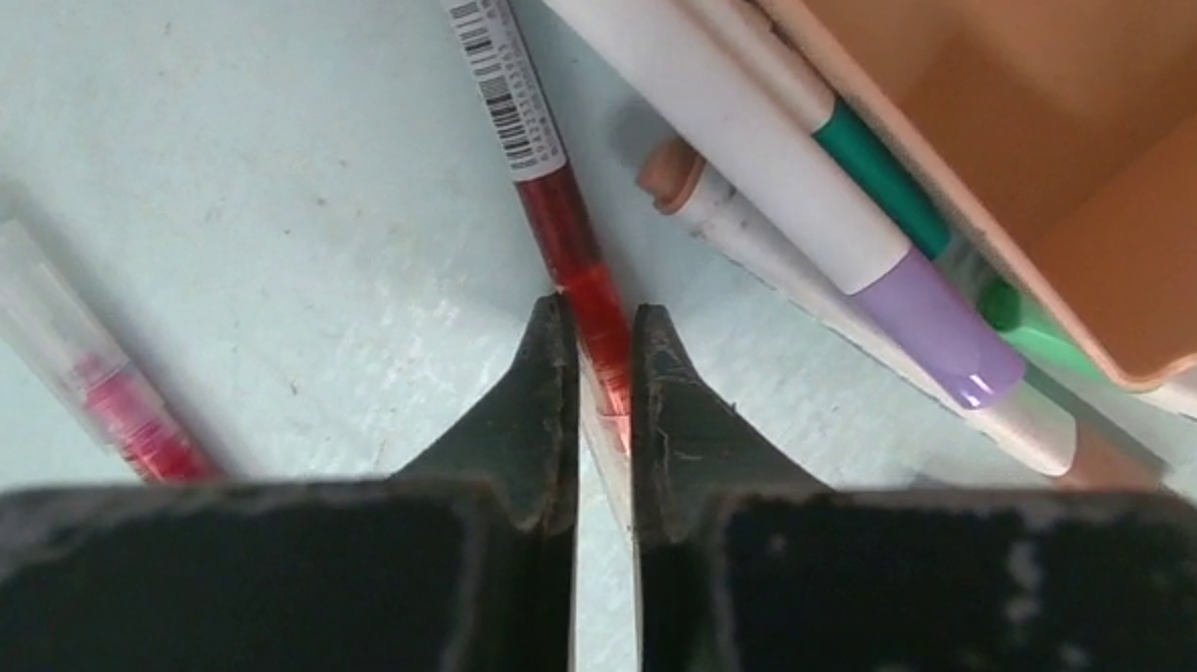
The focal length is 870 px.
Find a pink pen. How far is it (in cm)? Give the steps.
Position in the image: (5, 273)
Edge pixels: (55, 391), (115, 342)
Span in the image = √((115 - 55)² + (391 - 342)²) = 77 px
Real span ≈ 1.2 cm
Distance from the camera = focal length × real span / span in the image = 870 × 1.2 / 77 = 13.6 cm
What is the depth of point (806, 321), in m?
0.154
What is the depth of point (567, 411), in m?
0.096
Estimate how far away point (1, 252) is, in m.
0.141
